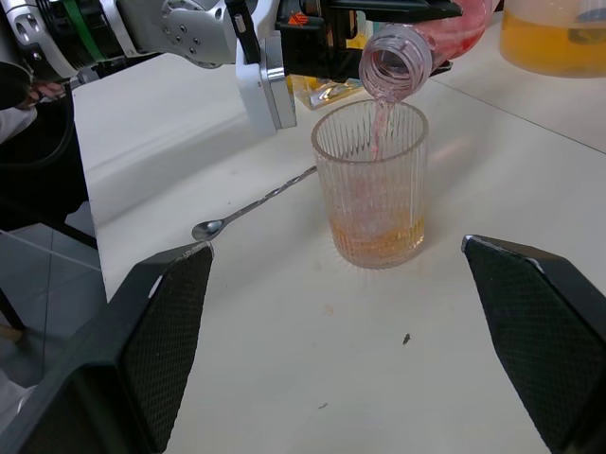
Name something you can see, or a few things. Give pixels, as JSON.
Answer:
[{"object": "glass", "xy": [372, 185]}]

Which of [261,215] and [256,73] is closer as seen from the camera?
[256,73]

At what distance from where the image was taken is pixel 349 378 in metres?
0.215

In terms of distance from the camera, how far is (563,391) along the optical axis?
66mm

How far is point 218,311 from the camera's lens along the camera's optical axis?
26.4 cm

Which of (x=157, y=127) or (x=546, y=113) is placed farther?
(x=157, y=127)

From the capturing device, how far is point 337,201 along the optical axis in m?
0.231

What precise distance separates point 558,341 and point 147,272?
7.8cm

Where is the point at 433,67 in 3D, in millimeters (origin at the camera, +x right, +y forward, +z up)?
(80, 228, 95)

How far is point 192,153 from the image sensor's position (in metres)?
0.417

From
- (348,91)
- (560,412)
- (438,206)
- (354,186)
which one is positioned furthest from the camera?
(348,91)

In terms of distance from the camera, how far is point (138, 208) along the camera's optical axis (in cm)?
36.6

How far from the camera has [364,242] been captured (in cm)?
24.6

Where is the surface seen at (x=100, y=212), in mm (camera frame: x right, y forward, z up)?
(-204, 374, 10)

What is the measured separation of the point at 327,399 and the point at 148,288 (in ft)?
0.558

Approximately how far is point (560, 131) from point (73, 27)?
398 millimetres

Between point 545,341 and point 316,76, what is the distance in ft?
0.693

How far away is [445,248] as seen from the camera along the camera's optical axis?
26.5 cm
